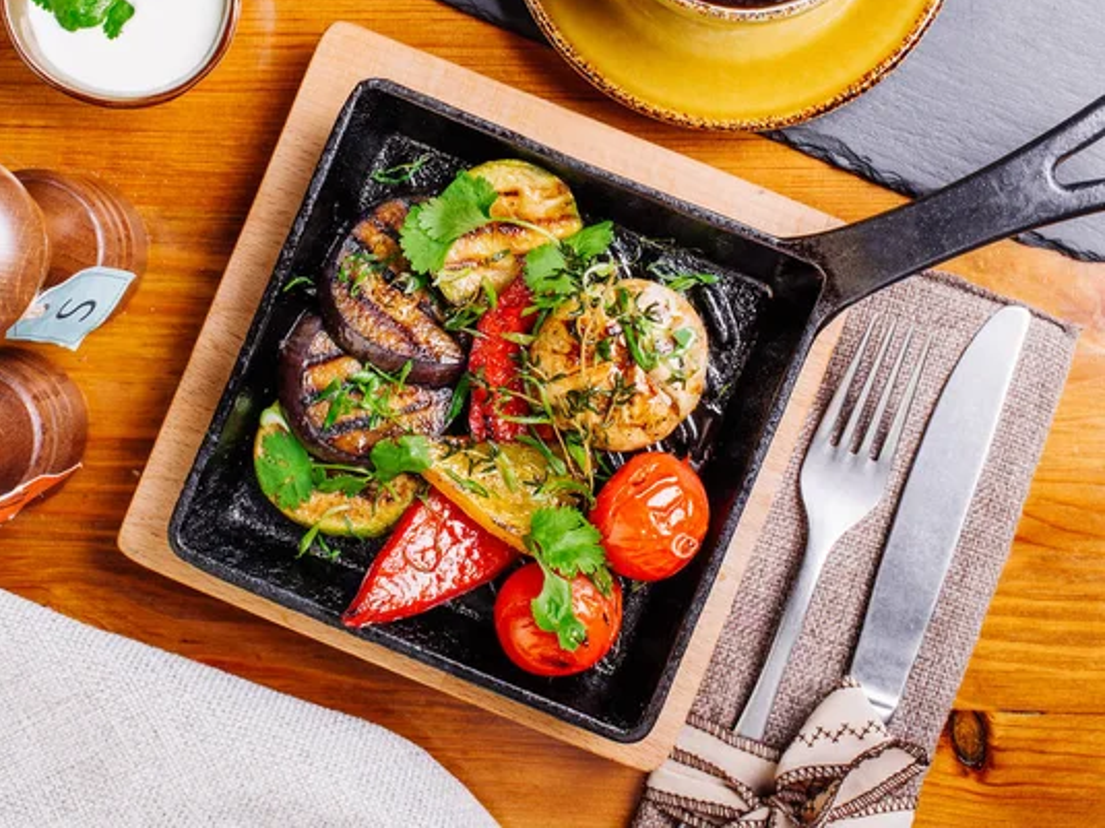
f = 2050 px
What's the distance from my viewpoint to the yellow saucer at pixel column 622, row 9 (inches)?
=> 27.0 inches.
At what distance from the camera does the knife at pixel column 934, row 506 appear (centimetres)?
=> 71.2 centimetres.
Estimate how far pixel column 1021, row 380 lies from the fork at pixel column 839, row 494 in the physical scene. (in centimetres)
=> 7.6 centimetres.
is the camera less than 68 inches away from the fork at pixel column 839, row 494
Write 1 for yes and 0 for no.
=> 1
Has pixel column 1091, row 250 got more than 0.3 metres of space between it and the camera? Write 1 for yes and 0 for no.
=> 1
